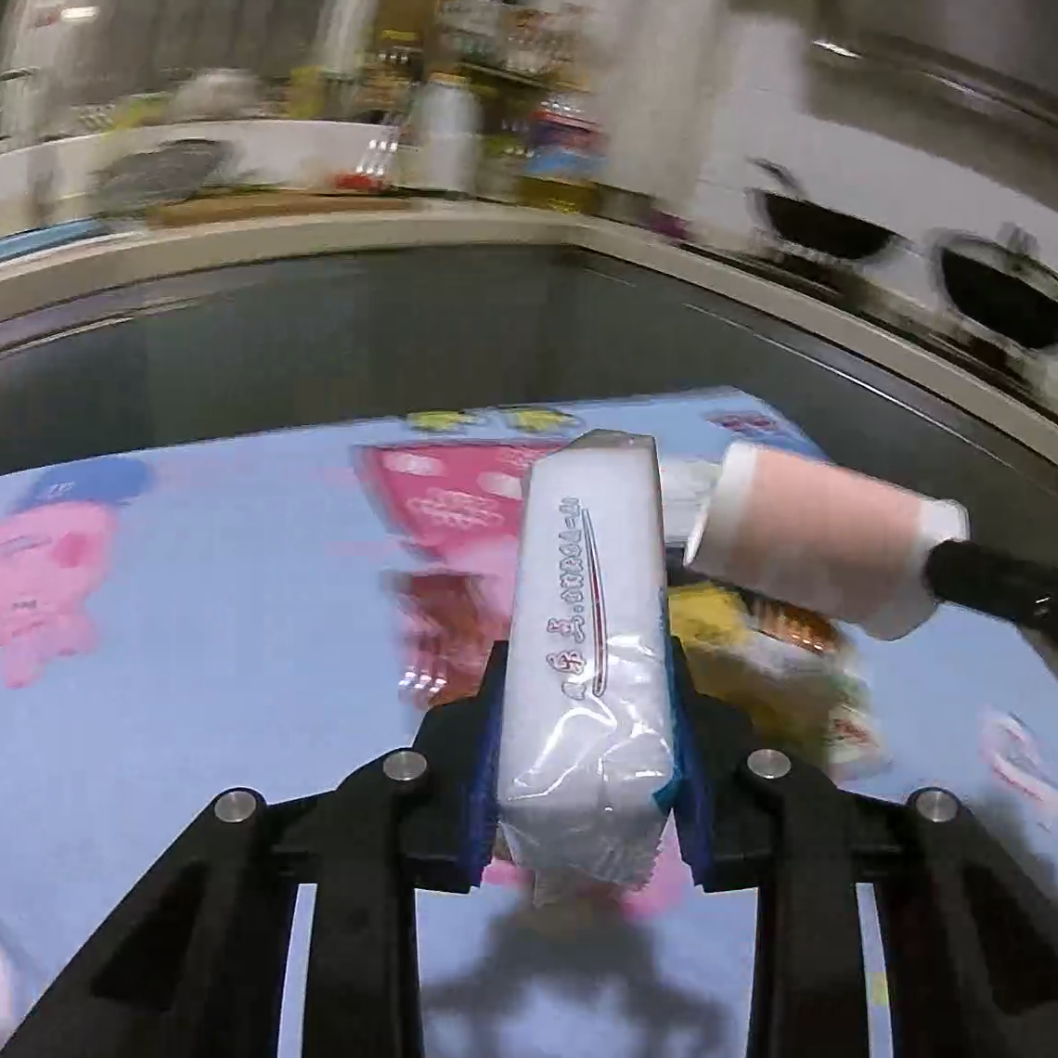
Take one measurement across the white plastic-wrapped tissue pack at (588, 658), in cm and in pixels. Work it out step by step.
Physical size ~ 3.0 cm
Edge pixels: (509, 650), (670, 667)
Size in pixels = sqrt((670 - 509)**2 + (667 - 650)**2) = 162 px
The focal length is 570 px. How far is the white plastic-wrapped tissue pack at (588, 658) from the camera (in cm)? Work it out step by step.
Depth = focal length * physical size / size in pixels = 570 * 3.0 / 162 = 10.6 cm
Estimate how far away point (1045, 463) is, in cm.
60.2
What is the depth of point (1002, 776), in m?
0.277
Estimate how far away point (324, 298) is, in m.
0.659
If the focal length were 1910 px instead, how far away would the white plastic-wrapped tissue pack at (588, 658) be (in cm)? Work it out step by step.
Depth = focal length * physical size / size in pixels = 1910 * 3.0 / 162 = 35.4 cm
